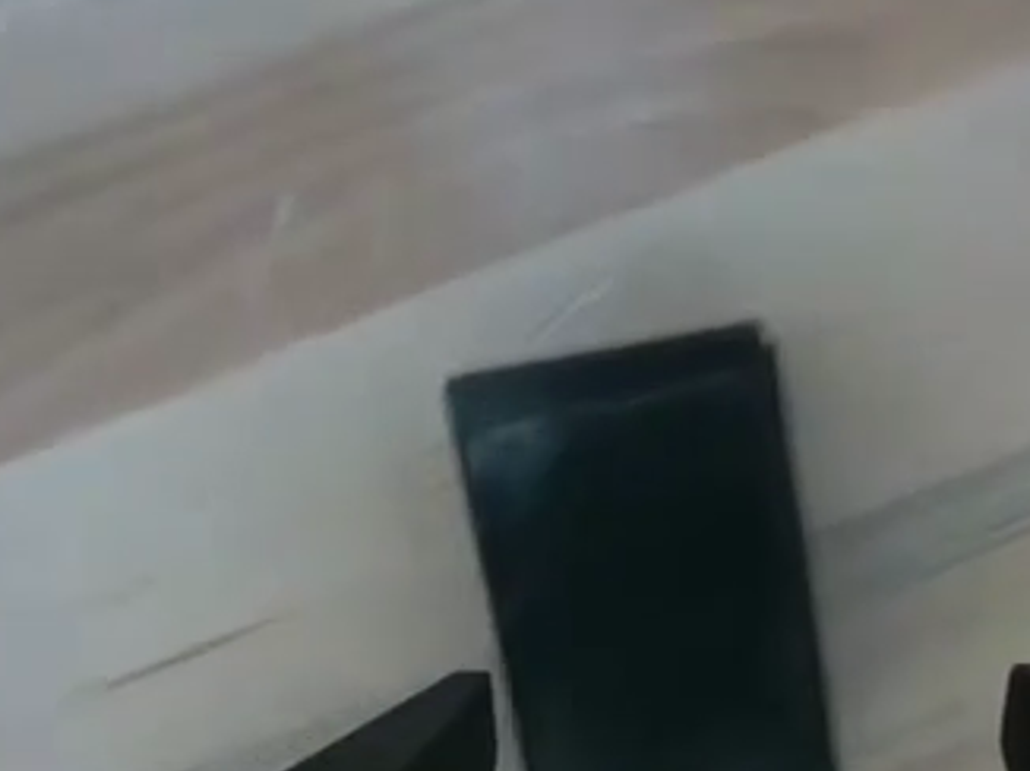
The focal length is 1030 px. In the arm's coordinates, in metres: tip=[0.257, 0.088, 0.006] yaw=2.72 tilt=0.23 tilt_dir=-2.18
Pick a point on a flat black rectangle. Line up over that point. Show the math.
Flat black rectangle: pixel (649, 652)
Spot straight below the gripper: (758, 699)
Gap right in the image ≈ -0.013 m
Gap up in the image ≈ 0.006 m
Image right, in the arm's axes = (cos(yaw), sin(yaw)) = (cos(2.72), sin(2.72)) = (-0.912, 0.409)
Image up, in the arm's axes = (-sin(yaw), cos(yaw)) = (-0.409, -0.912)
Move = gap right × image right + gap up × image up = -0.013 × (-0.912, 0.409) + 0.006 × (-0.409, -0.912) = (0.009, -0.011) m
Target = tip + move = (0.257, 0.088) + (0.009, -0.011) = (0.266, 0.077) m
Length of the move = √(0.009² + (-0.011)²) = 0.014 m
Lined up already (within 0.02 m)? 0.014 < 0.02, so yes
